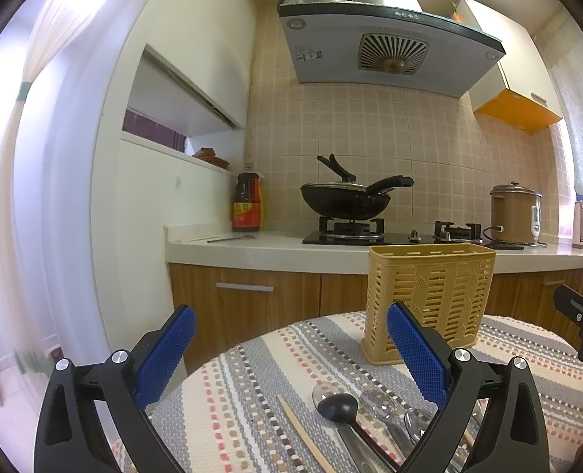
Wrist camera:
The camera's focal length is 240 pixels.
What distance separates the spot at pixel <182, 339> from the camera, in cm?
Around 9 centimetres

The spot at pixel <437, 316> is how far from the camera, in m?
Around 0.24 metres

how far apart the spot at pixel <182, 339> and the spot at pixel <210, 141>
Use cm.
Around 119 centimetres

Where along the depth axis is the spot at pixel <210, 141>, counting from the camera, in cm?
Around 110 centimetres

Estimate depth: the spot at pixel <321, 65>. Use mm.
Around 873 millimetres

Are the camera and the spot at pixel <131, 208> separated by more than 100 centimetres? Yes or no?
No

